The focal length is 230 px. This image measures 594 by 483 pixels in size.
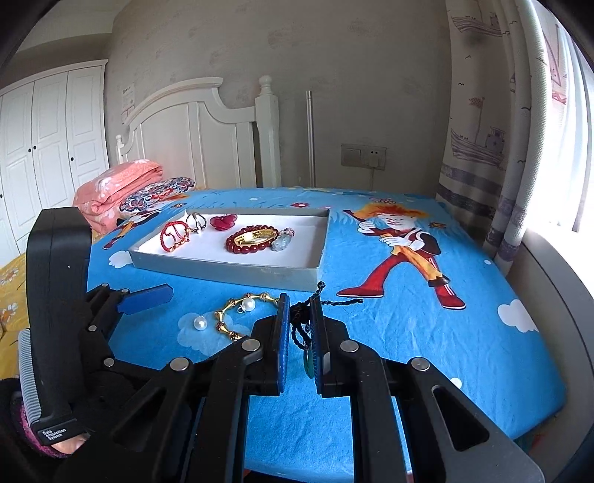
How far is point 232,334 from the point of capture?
190 millimetres

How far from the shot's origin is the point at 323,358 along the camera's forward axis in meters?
0.069

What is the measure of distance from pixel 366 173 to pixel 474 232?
1.618 feet

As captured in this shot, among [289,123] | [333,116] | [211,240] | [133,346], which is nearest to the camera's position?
[133,346]

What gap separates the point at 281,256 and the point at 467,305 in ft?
0.803

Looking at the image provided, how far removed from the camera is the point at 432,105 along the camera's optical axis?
0.601 meters

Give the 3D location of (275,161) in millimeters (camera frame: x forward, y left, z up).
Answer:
(903, 97, 347)

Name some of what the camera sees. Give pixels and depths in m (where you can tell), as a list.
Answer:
- grey tray (223, 265): 0.247 m
- green pendant (307, 362)
- gold bangle (232, 316)

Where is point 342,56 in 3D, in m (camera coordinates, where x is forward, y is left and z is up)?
(0.636, -0.165, 0.717)

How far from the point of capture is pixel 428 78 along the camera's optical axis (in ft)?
1.824

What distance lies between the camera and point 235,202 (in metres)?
0.530

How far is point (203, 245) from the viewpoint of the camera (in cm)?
34.5

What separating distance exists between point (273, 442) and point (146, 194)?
0.976 metres

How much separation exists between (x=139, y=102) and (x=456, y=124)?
6.136ft

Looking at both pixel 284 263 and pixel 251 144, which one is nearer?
pixel 284 263

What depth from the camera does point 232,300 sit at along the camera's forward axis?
224mm

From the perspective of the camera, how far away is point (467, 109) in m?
0.359
